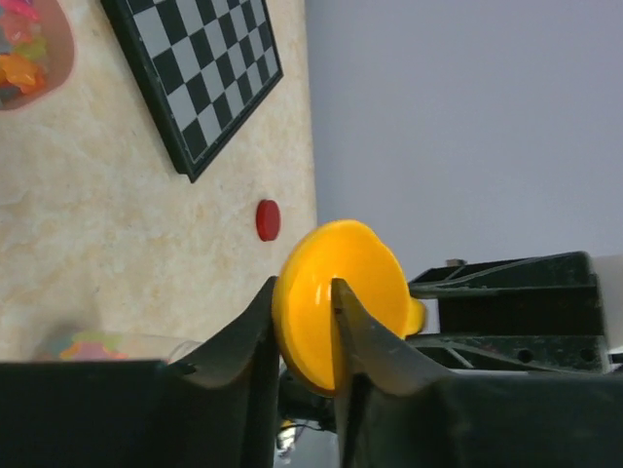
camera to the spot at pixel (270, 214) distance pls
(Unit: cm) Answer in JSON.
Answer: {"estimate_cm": 63.9}
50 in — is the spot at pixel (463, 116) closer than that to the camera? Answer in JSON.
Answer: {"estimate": true}
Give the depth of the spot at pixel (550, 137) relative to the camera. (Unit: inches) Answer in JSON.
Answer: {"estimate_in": 30.5}
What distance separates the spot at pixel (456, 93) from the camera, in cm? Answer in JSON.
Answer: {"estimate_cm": 81.7}
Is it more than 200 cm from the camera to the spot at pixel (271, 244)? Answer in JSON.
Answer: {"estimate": false}
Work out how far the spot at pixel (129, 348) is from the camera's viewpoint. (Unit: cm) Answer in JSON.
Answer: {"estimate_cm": 27.6}
